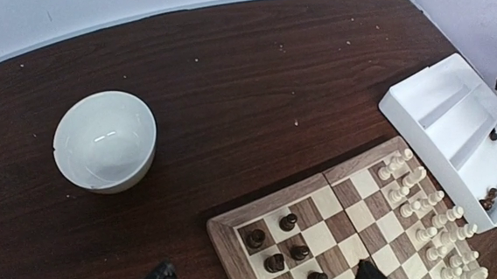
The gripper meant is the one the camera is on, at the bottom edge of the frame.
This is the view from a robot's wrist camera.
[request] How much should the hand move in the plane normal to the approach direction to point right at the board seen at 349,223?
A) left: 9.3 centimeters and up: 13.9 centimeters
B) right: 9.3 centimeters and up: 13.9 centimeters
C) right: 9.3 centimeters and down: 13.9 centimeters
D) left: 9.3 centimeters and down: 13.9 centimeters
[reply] C) right: 9.3 centimeters and down: 13.9 centimeters
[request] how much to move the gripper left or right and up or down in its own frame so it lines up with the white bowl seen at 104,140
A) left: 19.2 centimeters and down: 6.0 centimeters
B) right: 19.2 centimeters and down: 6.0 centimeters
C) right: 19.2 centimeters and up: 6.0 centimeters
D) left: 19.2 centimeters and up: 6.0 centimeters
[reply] A) left: 19.2 centimeters and down: 6.0 centimeters
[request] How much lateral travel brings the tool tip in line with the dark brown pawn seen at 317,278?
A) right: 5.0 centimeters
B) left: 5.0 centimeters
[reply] A) right: 5.0 centimeters
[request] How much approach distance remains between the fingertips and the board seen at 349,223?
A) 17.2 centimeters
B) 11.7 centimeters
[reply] A) 17.2 centimeters
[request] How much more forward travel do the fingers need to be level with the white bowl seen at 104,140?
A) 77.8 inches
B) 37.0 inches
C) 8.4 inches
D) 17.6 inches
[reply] C) 8.4 inches
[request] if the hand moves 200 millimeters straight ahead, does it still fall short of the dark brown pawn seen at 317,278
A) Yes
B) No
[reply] B) No
